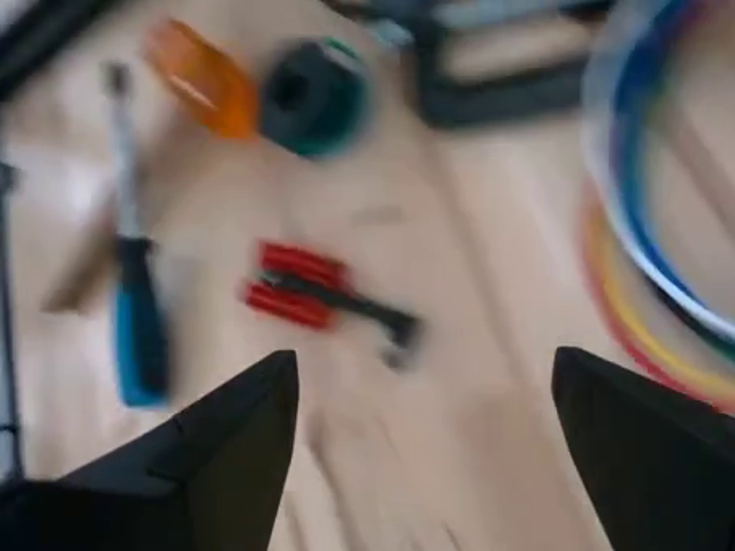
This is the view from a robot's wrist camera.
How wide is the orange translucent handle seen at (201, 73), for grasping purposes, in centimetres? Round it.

Roughly 5 cm.

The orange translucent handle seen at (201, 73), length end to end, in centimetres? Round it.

Approximately 11 cm.

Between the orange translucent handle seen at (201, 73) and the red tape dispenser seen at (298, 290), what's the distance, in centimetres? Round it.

Best guess: 18 cm.

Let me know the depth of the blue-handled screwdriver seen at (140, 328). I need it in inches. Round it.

About 14 in.

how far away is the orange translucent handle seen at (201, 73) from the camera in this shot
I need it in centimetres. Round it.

Close to 37 cm.

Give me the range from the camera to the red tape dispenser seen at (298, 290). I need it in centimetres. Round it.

Looks like 32 cm.

